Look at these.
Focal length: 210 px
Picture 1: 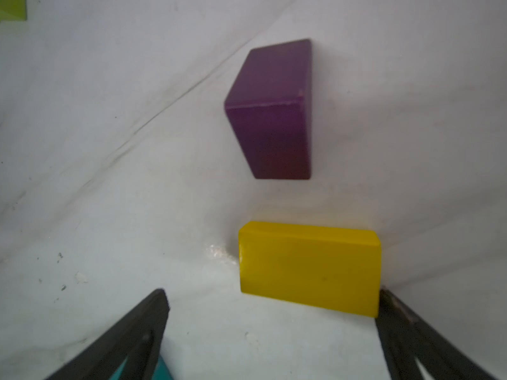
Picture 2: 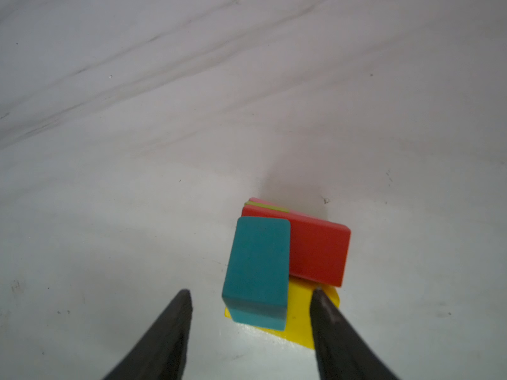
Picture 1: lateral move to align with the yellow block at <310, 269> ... 1.9 centimetres to the right
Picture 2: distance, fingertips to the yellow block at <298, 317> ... 4.2 centimetres
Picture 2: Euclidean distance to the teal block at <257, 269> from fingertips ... 1.3 centimetres
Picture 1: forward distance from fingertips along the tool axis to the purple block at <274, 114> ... 1.5 centimetres
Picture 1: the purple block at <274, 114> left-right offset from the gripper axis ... 0.3 centimetres to the right
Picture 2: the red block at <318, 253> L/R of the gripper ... right
